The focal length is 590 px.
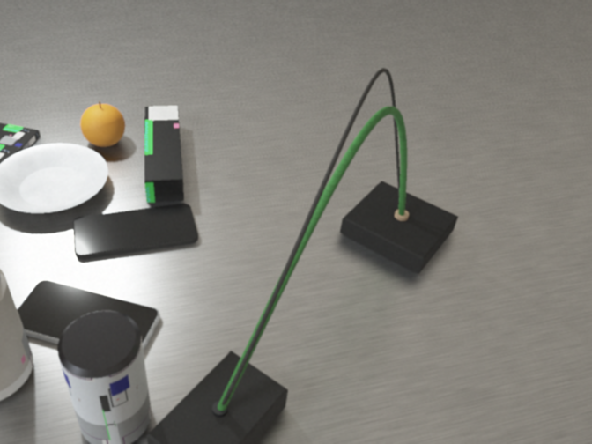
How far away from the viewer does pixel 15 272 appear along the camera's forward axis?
2.177 ft

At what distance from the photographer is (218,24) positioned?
120.7cm

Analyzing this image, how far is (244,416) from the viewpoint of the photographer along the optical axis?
0.523 m

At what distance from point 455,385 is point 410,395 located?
2.00 inches

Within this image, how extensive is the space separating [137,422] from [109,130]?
0.457m

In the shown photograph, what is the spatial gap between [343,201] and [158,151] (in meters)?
0.264

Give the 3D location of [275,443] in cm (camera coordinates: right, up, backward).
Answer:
(-1.9, -20.5, -54.3)

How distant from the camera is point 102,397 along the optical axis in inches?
18.19

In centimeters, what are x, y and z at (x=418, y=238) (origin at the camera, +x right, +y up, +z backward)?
(14.9, -2.0, -73.0)

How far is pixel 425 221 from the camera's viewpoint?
0.755m

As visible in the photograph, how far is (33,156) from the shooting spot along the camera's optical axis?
2.635 ft

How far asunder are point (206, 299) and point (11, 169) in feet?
1.138

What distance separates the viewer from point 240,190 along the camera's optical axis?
0.812 metres

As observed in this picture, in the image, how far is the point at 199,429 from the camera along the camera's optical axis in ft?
1.672

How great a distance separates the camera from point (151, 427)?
1.777ft

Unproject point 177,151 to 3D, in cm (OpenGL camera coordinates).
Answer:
(-16.4, 9.7, -80.2)
